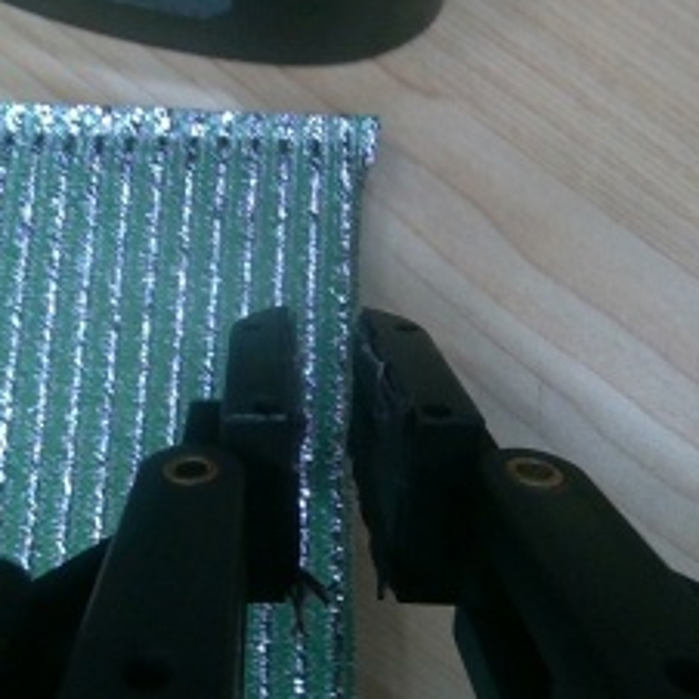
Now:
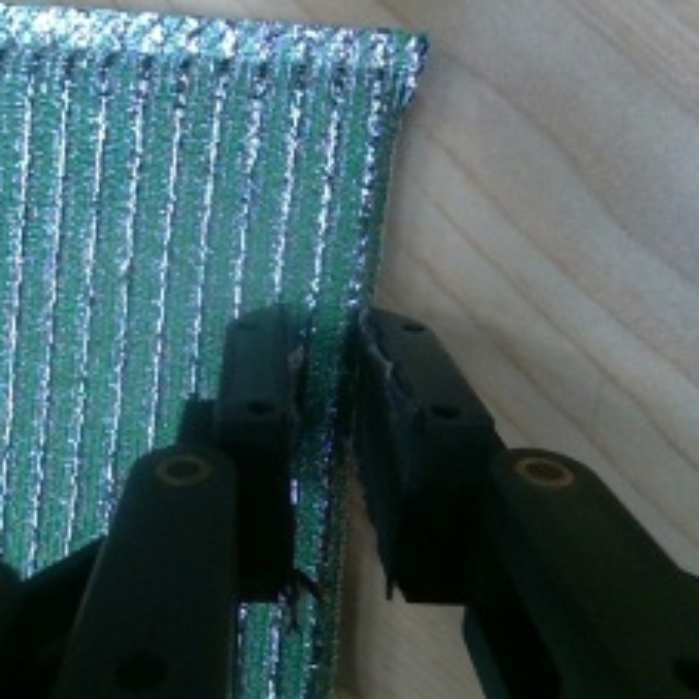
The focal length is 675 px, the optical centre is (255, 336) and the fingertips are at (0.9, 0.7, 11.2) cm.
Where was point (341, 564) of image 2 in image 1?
[346, 568]
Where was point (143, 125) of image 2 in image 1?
[160, 185]
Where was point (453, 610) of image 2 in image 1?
[444, 611]
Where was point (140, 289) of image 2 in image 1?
[160, 315]
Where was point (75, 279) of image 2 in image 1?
[102, 310]
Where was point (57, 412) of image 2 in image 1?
[84, 429]
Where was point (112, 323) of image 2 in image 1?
[135, 345]
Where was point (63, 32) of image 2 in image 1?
[90, 122]
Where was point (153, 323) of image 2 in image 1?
[171, 343]
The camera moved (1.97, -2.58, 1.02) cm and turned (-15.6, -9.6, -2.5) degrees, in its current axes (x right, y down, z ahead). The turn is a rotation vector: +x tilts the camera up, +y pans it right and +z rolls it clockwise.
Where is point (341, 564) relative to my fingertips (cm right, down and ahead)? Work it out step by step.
In image 1: (346, 568)
Lens distortion: small
Without the rotation = (346, 568) rotated by (15.6, 9.6, 2.5) degrees = (451, 386)
Shift in y = 386 − 564 = -178 px
Pixels from centre = 386 − 336 = 50 px
Depth = (focal length × move down − pixels from centre × move ahead) ÷ shift = (675 × (-2.58) − 50 × 1.02) ÷ (-178) = (-1741.5 − 51) ÷ (-178) = -1792.5 ÷ (-178) = 10.1 cm
Right of the camera = (x − centre x) × depth ÷ focal length = (341 − 255) × 10.1 ÷ 675 = 1.3 cm
Down from the camera = (y − centre y) × depth ÷ focal length = (564 − 336) × 10.1 ÷ 675 = 3.4 cm
Offset = (right, down, depth) − fingertips = (1.3, 3.4, 10.1) − (0.9, 0.7, 11.2) = (0.4, 2.7, -1.1) cm
Between the fingers? no
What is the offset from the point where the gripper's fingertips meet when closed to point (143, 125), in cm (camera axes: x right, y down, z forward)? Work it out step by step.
In image 1: (160, 185)
Lens distortion: small
Without the rotation = (160, 185) rotated by (15.6, 9.6, 2.5) degrees = (282, -26)
Shift in y = -26 − 125 = -151 px
Pixels from centre = -26 − 336 = -362 px
Depth = (focal length × move down − pixels from centre × move ahead) ÷ shift = (675 × (-2.58) − (-362) × 1.02) ÷ (-151) = (-1741.5 − (-369.24)) ÷ (-151) = -1372.26 ÷ (-151) = 9.1 cm
Right of the camera = (x − centre x) × depth ÷ focal length = (143 − 255) × 9.1 ÷ 675 = -1.5 cm
Down from the camera = (y − centre y) × depth ÷ focal length = (125 − 336) × 9.1 ÷ 675 = -2.8 cm
Offset = (right, down, depth) − fingertips = (-1.5, -2.8, 9.1) − (0.9, 0.7, 11.2) = (-2.4, -3.5, -2.1) cm
Between the fingers? no
